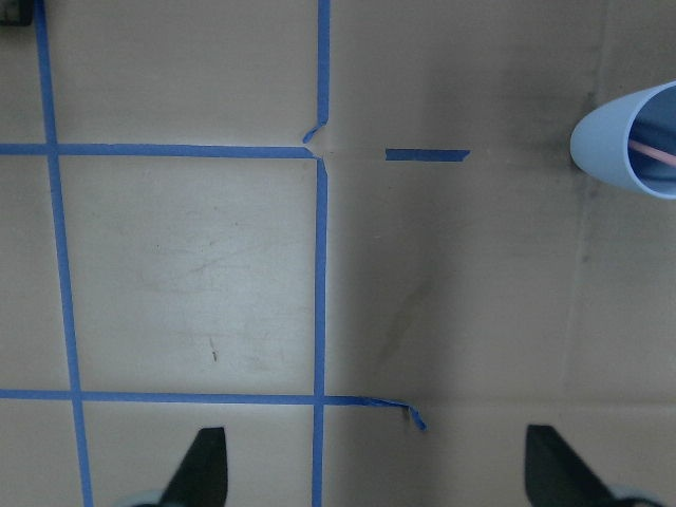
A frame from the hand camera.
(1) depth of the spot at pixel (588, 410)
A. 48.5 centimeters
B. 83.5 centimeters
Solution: A. 48.5 centimeters
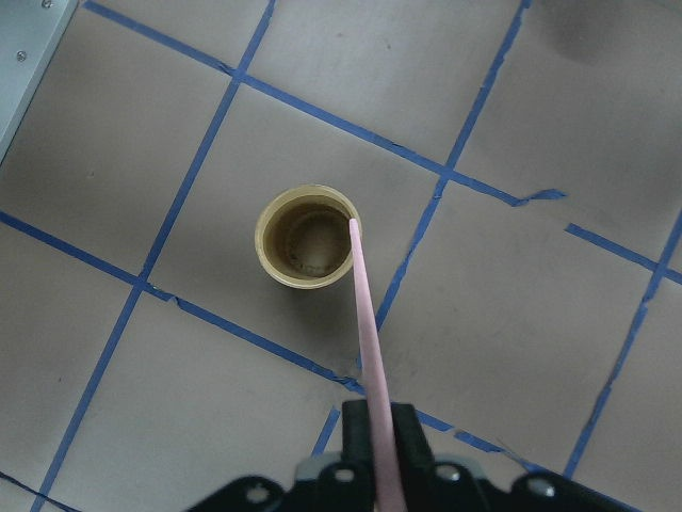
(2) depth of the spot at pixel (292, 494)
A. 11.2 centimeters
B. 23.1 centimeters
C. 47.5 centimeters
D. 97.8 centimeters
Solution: A. 11.2 centimeters
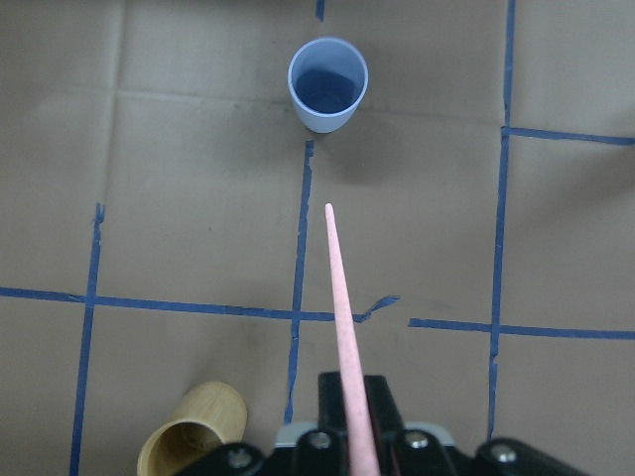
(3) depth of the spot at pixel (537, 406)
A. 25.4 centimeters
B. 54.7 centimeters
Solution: B. 54.7 centimeters
